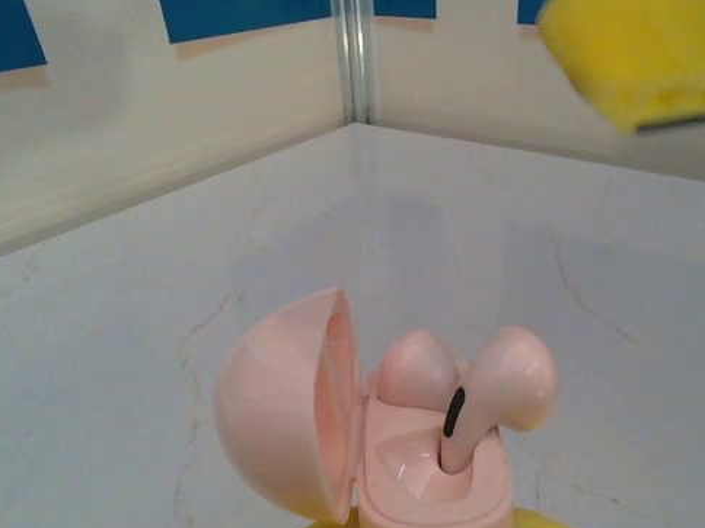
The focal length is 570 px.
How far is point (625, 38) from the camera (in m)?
0.101
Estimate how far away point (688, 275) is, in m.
0.426
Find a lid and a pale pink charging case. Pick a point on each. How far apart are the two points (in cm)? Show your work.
Lid: at (289, 394), depth ≈ 6.7 cm
Pale pink charging case: at (308, 434), depth ≈ 6.5 cm
Offset across the image ≈ 0.5 cm
Depth offset = 6.7 − 6.5 = 0.2 cm
Straight-line distance = √(offset across the image² + depth offset²) = √(0.5² + 0.2²) = 0.5 cm
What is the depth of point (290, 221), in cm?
51.6
